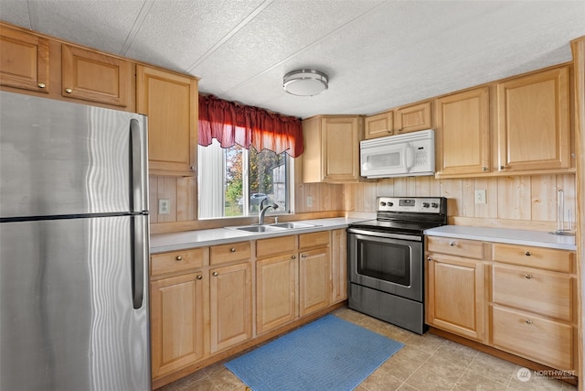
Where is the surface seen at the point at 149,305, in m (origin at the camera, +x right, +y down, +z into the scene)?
(-0.77, 0.59, 1.50)

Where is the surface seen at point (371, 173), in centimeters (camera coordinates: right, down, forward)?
(86, -24, 304)

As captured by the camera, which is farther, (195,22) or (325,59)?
(325,59)

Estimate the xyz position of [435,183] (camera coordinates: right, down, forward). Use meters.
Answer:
(1.47, -0.12, 2.88)

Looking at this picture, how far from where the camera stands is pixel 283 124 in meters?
3.15

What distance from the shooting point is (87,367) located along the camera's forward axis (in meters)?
1.31

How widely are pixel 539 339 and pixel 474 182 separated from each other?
132 cm

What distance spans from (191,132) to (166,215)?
727mm

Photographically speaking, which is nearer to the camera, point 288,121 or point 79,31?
point 79,31

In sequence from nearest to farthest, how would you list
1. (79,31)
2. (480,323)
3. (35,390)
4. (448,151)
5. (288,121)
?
1. (35,390)
2. (79,31)
3. (480,323)
4. (448,151)
5. (288,121)

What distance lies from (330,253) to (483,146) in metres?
1.62

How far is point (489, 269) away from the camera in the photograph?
206cm

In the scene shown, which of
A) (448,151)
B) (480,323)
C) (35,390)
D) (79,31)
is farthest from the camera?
(448,151)

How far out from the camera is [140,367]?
1467mm

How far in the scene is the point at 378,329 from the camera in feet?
8.20

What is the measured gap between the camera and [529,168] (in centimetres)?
209

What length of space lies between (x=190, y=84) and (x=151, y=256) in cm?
129

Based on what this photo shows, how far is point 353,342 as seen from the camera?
2283mm

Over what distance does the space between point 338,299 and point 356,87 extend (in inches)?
80.1

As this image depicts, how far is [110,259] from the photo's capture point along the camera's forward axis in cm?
134

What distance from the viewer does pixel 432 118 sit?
265 cm

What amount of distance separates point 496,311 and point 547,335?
28 cm

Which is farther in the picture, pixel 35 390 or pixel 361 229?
pixel 361 229
